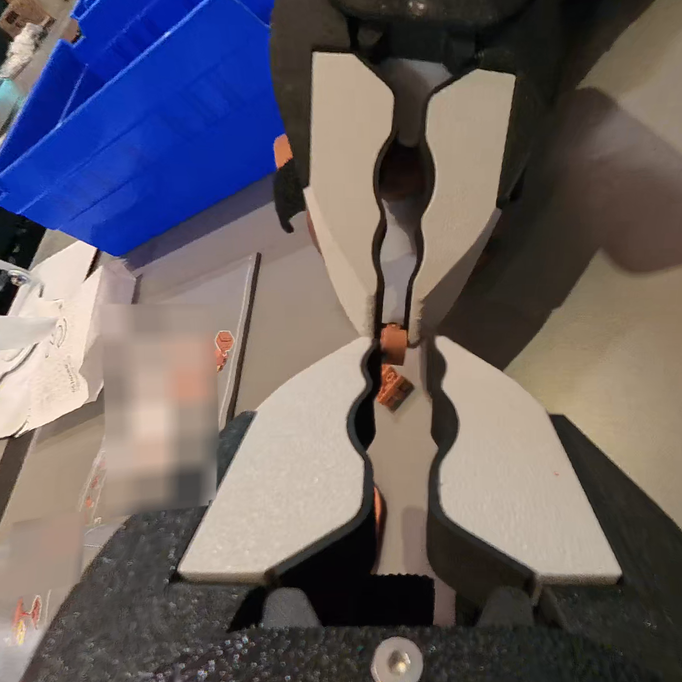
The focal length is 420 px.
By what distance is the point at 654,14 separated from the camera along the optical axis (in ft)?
0.644

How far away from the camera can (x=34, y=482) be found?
365 millimetres

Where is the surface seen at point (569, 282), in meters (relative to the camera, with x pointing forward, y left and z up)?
(0.164, -0.097, 0.023)

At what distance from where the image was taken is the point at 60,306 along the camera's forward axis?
43.3 cm

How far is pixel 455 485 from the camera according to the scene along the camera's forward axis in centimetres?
7.2

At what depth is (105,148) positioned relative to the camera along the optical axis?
0.335 m

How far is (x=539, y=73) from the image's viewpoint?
133 mm

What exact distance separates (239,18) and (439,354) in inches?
9.17

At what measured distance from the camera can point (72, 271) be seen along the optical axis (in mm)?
507

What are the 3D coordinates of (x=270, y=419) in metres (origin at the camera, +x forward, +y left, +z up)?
(0.094, 0.014, -0.018)

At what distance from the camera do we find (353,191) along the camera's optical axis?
0.469 ft

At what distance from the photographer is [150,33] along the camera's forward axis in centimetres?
46.5

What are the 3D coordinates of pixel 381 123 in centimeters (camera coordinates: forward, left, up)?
(14.1, -1.6, 6.8)
